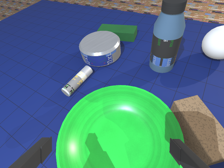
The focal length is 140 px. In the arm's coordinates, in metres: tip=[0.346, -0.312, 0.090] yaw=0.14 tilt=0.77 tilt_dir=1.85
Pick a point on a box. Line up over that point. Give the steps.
Box: at (200, 129)
Spot straight below the gripper: (117, 161)
Offset right in the image ≈ 0.090 m
Offset up in the image ≈ 0.022 m
Image right, in the arm's axes = (cos(yaw), sin(yaw)) = (cos(0.14), sin(0.14)) = (0.990, 0.140)
Image up, in the arm's axes = (-sin(yaw), cos(yaw)) = (-0.140, 0.990)
Move = offset right × image right + offset up × image up = 0.090 × (0.990, 0.140) + 0.022 × (-0.140, 0.990) = (0.086, 0.034) m
New position = tip + move = (0.346, -0.312) + (0.086, 0.034) = (0.432, -0.278) m
Distance to move = √(0.086² + 0.034²) = 0.092 m
Lined up to begin with (within 0.02 m)? 0.092 ≥ 0.02, so no
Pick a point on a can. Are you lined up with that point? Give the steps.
Can: at (100, 48)
Spot straight below the gripper: (117, 161)
Offset right in the image ≈ -0.028 m
Offset up in the image ≈ 0.184 m
Image right, in the arm's axes = (cos(yaw), sin(yaw)) = (cos(0.14), sin(0.14)) = (0.990, 0.140)
Image up, in the arm's axes = (-sin(yaw), cos(yaw)) = (-0.140, 0.990)
Move = offset right × image right + offset up × image up = -0.028 × (0.990, 0.140) + 0.184 × (-0.140, 0.990) = (-0.053, 0.178) m
New position = tip + move = (0.346, -0.312) + (-0.053, 0.178) = (0.293, -0.134) m
Distance to move = √((-0.053)² + 0.178²) = 0.186 m
Lined up (within 0.02 m)? 0.186 ≥ 0.02, so no
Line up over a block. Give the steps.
Block: at (121, 31)
Spot straight below the gripper: (117, 161)
Offset right in the image ≈ 0.014 m
Offset up in the image ≈ 0.262 m
Image right, in the arm's axes = (cos(yaw), sin(yaw)) = (cos(0.14), sin(0.14)) = (0.990, 0.140)
Image up, in the arm's axes = (-sin(yaw), cos(yaw)) = (-0.140, 0.990)
Move = offset right × image right + offset up × image up = 0.014 × (0.990, 0.140) + 0.262 × (-0.140, 0.990) = (-0.023, 0.261) m
New position = tip + move = (0.346, -0.312) + (-0.023, 0.261) = (0.323, -0.051) m
Distance to move = √((-0.023)² + 0.261²) = 0.262 m
Lined up to begin with (within 0.02 m)? 0.262 ≥ 0.02, so no
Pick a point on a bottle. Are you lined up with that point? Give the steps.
Bottle: at (167, 35)
Spot straight below the gripper: (117, 161)
Offset right in the image ≈ 0.079 m
Offset up in the image ≈ 0.142 m
Image right, in the arm's axes = (cos(yaw), sin(yaw)) = (cos(0.14), sin(0.14)) = (0.990, 0.140)
Image up, in the arm's axes = (-sin(yaw), cos(yaw)) = (-0.140, 0.990)
Move = offset right × image right + offset up × image up = 0.079 × (0.990, 0.140) + 0.142 × (-0.140, 0.990) = (0.058, 0.152) m
New position = tip + move = (0.346, -0.312) + (0.058, 0.152) = (0.404, -0.160) m
Distance to move = √(0.058² + 0.152²) = 0.163 m
Lined up (within 0.02 m)? 0.163 ≥ 0.02, so no
